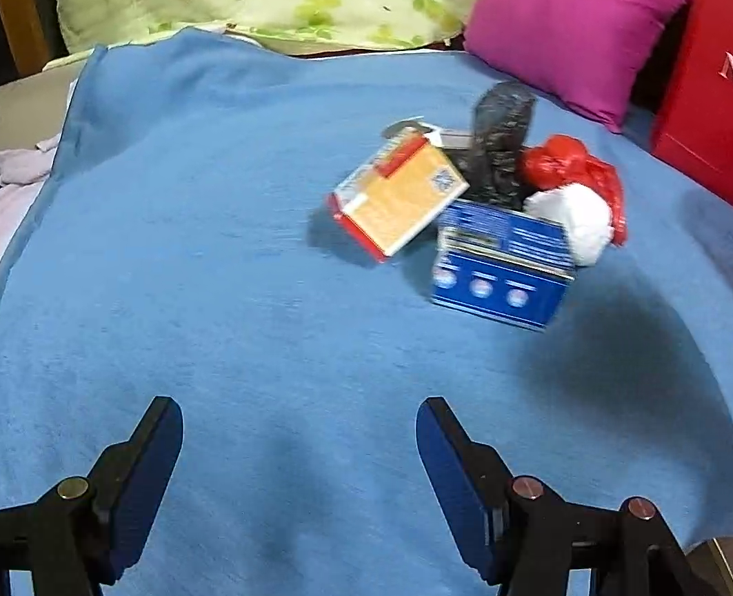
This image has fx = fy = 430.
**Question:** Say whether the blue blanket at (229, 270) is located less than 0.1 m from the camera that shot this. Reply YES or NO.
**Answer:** NO

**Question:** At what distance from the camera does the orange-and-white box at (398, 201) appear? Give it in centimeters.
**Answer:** 27.0 cm

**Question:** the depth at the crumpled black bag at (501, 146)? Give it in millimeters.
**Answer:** 288 mm

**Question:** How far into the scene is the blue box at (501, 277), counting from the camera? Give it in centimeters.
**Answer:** 24.9 cm

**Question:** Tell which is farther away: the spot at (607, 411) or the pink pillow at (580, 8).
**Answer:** The pink pillow at (580, 8)

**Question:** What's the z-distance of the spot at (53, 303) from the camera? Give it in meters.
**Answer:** 0.260 m

